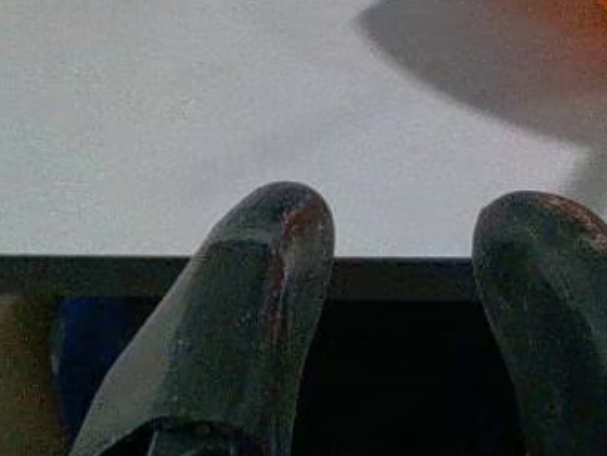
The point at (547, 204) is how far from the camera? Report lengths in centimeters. 8.5 cm
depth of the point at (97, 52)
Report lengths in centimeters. 31.3 cm
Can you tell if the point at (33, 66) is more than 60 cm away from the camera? no
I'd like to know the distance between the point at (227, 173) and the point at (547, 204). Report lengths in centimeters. 16.1 cm
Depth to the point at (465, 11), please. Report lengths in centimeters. 29.9 cm
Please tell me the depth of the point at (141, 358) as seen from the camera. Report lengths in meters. 0.068 m
